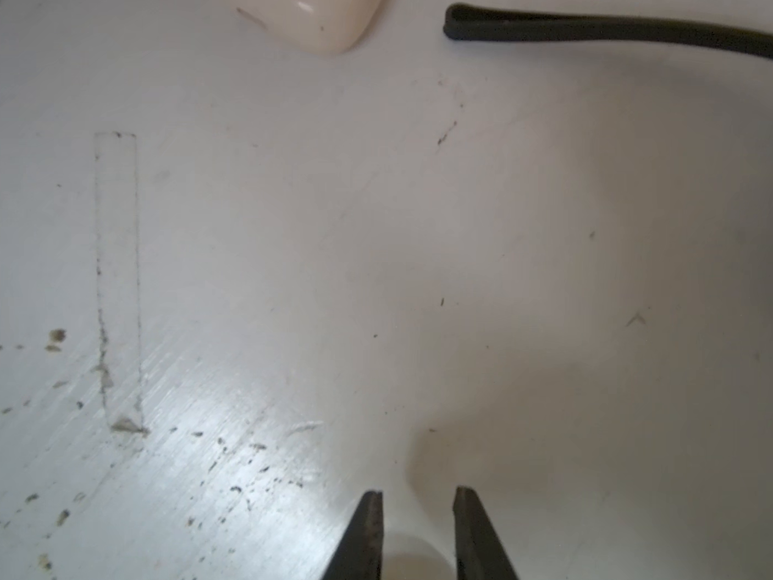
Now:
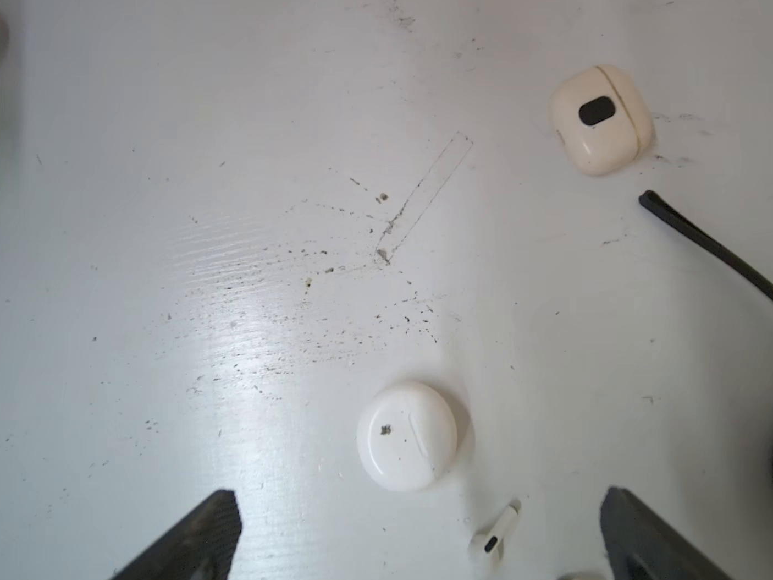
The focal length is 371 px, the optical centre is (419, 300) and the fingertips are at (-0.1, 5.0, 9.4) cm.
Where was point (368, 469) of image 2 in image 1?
out of view
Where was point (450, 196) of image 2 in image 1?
[159, 248]
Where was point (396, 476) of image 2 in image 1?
out of view
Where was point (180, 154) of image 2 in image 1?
out of view
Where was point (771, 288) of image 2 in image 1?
[701, 29]
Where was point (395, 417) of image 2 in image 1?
out of view
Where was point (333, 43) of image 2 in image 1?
out of view
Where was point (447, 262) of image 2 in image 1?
[232, 358]
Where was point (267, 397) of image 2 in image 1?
out of view
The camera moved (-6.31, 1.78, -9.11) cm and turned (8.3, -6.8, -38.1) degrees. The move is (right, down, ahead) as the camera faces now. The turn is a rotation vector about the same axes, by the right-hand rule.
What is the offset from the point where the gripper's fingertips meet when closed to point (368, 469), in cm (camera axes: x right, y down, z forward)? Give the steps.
Same point in image 1: out of view, so can't triangulate
Depth ≈ 17.9 cm
Right of the camera ≈ -2.5 cm
Down from the camera ≈ 7.6 cm
From the fingertips = (right, down, depth) − fingertips = (-2.5, 7.6, 17.9) − (-0.1, 5.0, 9.4) = (-2.4, 2.6, 8.5) cm
Between the fingers? no
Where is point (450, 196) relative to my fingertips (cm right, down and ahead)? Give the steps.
Same point in image 1: (159, 248)
Lens distortion: small
Without the rotation = (159, 248) rotated by (-8.3, 6.8, 38.1) degrees = (286, 179)
Shift in x = 286 − 450 = -164 px
Pixels from centre = 286 − 419 = -133 px
Depth = (focal length × move right − pixels from centre × move ahead) / shift = (371 × (-6.31) − (-133) × (-9.11)) / (-164) = (-2341.01 − 1211.63) / (-164) = -3552.64 / (-164) = 21.7 cm
Right of the camera ≈ 1.8 cm
Down from the camera ≈ -5.7 cm
From the fingertips = (right, down, depth) − fingertips = (1.8, -5.7, 21.7) − (-0.1, 5.0, 9.4) = (1.9, -10.7, 12.3) cm
Between the fingers? no
